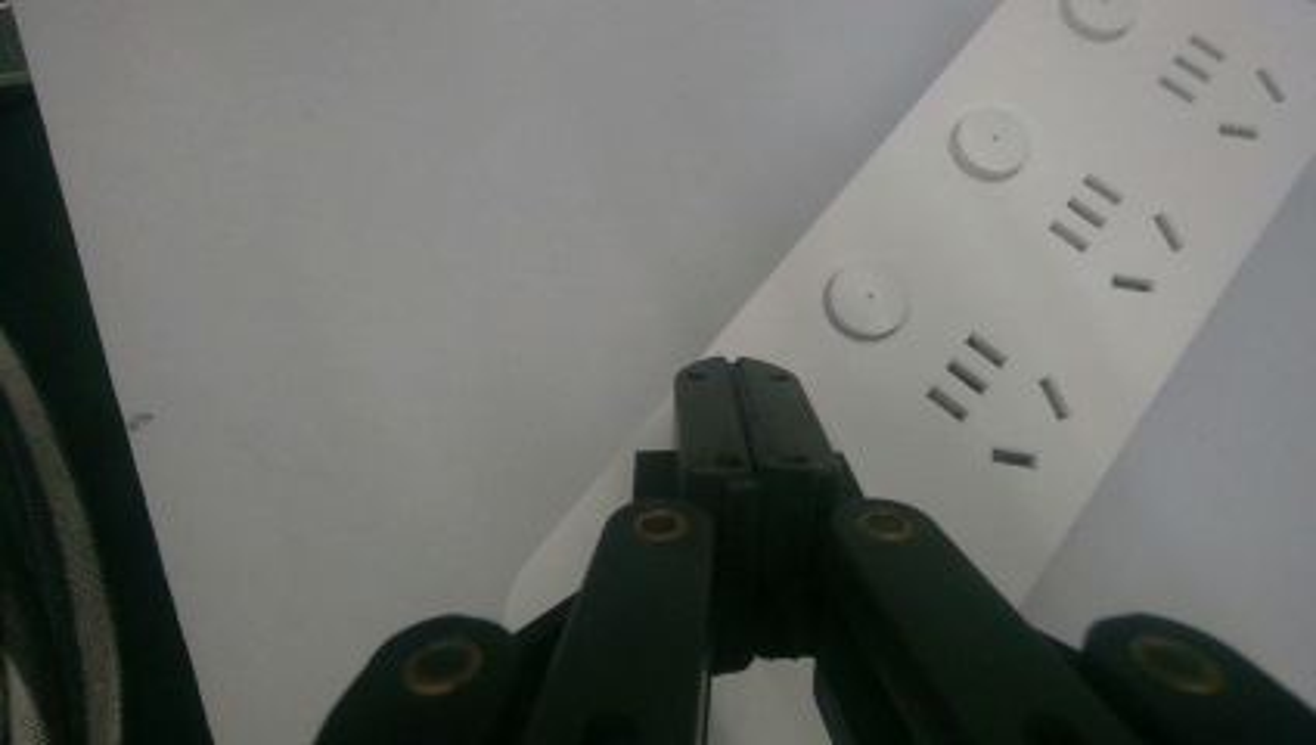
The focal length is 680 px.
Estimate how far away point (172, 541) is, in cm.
13.9
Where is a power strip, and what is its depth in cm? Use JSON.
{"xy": [1087, 234], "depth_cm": 13.0}
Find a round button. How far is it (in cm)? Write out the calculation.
Location: (864, 299)
Edges: (834, 273), (891, 330)
Size in pixels = √((891 - 834)² + (330 - 273)²) = 81 px
True size ≈ 1.5 cm
Distance from the camera = focal length · true size / size in pixels = 680 · 1.5 / 81 = 12.6 cm
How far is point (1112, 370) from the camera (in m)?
0.122
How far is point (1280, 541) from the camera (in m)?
0.148
